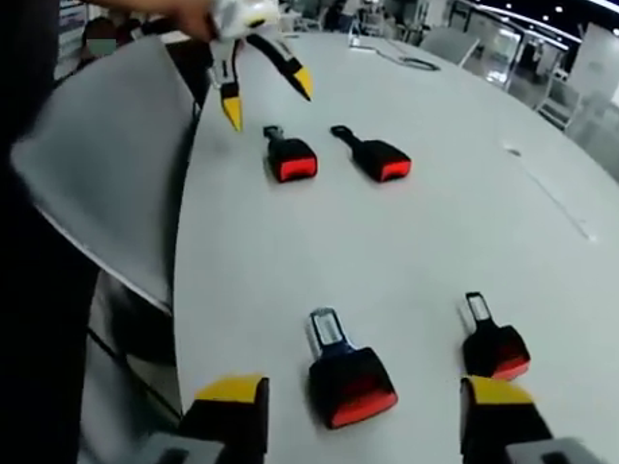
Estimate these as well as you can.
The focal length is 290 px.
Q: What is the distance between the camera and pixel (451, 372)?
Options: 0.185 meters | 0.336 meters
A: 0.185 meters
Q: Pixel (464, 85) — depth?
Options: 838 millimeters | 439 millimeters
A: 838 millimeters
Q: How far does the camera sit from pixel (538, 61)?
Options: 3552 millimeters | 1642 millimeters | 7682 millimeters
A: 3552 millimeters
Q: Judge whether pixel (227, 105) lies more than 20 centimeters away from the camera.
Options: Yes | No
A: Yes
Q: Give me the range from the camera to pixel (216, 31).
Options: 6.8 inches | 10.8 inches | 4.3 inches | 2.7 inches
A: 10.8 inches
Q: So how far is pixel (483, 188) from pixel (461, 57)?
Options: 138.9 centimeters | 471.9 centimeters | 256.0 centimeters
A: 138.9 centimeters
